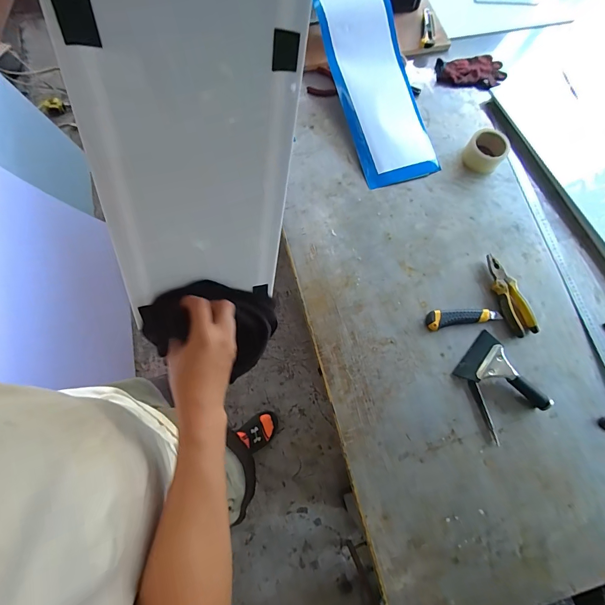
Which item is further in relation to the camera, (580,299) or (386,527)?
(580,299)

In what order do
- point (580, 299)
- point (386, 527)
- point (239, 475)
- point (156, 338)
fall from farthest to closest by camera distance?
1. point (580, 299)
2. point (239, 475)
3. point (386, 527)
4. point (156, 338)

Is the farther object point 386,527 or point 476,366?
point 476,366

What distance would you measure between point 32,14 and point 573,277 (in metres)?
2.741

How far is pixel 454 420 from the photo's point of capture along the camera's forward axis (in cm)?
68.5

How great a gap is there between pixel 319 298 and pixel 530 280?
491 millimetres

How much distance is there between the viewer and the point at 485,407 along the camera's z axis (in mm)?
694

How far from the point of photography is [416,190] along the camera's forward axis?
0.853 metres

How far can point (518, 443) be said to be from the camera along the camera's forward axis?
2.223 feet

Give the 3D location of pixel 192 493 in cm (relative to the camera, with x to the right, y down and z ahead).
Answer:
(-11.6, 20.3, 36.3)

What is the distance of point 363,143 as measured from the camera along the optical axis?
867 millimetres

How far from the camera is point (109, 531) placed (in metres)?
0.303

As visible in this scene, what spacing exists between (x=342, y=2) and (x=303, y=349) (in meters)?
1.150

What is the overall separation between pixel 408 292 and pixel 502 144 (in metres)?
0.446

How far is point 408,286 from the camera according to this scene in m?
0.771

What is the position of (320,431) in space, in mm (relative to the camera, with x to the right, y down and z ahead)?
(72, 519, 1376)

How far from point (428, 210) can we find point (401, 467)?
0.584 metres

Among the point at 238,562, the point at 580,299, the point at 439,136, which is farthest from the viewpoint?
the point at 238,562

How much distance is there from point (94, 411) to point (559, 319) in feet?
2.948

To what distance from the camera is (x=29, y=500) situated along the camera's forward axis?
9.81 inches

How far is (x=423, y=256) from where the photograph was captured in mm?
798

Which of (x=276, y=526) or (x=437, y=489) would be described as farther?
(x=276, y=526)

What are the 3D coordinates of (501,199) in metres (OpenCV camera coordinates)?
(0.494, -0.255, 0.851)
